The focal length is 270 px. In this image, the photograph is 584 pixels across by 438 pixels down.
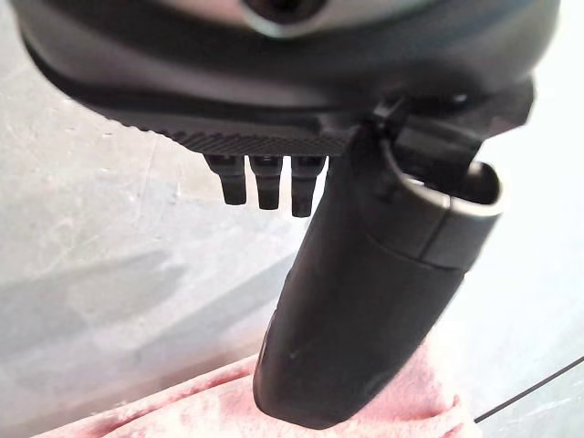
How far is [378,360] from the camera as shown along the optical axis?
65 mm

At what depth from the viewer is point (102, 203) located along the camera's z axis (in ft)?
0.624

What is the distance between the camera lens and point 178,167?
202mm

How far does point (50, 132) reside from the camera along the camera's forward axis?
0.180m

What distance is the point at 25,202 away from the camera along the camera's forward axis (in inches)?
7.01

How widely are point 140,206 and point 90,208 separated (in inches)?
1.22

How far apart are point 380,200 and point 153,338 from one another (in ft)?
0.698

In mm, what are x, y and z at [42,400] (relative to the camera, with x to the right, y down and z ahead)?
(-172, 118, 187)

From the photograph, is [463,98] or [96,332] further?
[96,332]

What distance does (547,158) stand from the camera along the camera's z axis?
288 millimetres

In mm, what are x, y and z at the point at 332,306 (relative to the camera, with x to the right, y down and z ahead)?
(9, 17, 61)

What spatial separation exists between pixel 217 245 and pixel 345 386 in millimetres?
160

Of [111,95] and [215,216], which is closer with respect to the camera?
[111,95]

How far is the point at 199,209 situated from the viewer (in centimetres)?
20.7

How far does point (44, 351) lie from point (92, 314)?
0.127 ft

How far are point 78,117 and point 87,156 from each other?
1.02 inches

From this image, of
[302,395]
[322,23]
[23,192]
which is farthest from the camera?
[23,192]

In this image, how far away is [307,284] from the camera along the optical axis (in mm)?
65

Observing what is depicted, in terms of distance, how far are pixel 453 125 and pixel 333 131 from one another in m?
0.021

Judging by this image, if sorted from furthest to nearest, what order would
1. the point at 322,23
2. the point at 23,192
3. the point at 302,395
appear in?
the point at 23,192
the point at 302,395
the point at 322,23

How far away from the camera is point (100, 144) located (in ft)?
0.616

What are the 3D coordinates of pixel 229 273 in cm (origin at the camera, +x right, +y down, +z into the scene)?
(-4.9, 3.5, 21.6)
